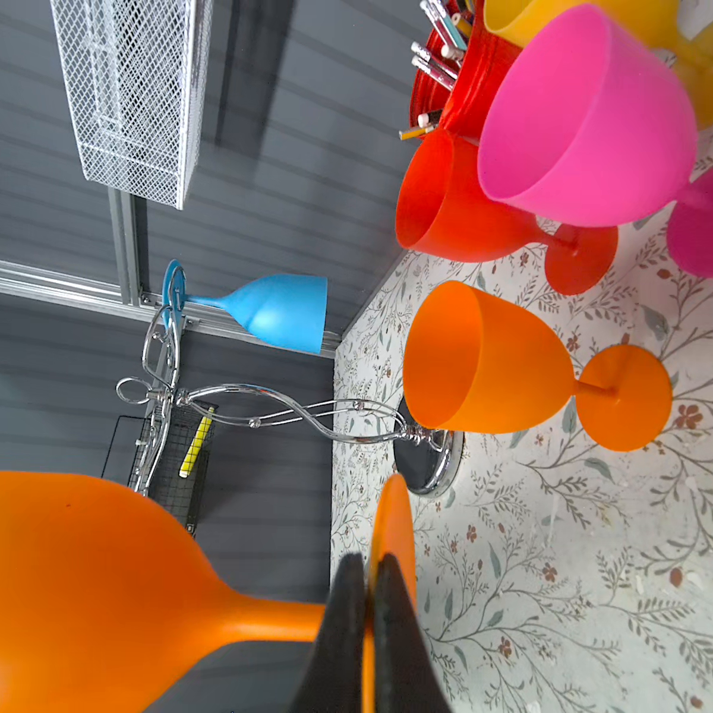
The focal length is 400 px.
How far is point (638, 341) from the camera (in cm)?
29.8
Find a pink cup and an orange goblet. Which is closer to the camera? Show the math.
Pink cup: pixel (587, 144), depth ≈ 16.9 cm
Orange goblet: pixel (488, 367), depth ≈ 20.6 cm
Compare the depths: 16.9 < 20.6
Closer: pink cup
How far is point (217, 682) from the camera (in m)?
0.679
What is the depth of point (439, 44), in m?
0.369
